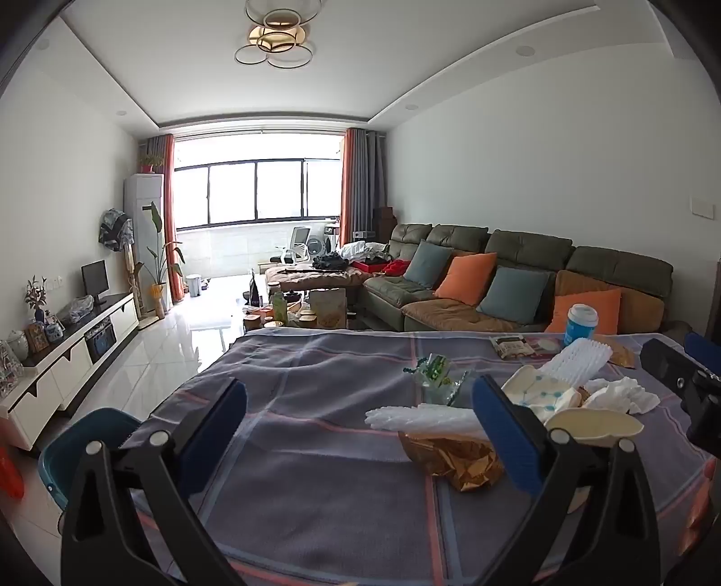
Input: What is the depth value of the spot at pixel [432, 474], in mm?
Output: 178
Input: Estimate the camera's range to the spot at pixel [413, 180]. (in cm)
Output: 319.6
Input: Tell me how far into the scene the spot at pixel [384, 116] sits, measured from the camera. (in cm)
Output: 301.1
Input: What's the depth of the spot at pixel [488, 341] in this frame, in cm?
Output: 42.0
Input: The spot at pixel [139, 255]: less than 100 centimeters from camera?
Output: nope
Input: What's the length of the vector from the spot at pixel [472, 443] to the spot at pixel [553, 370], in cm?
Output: 16.4
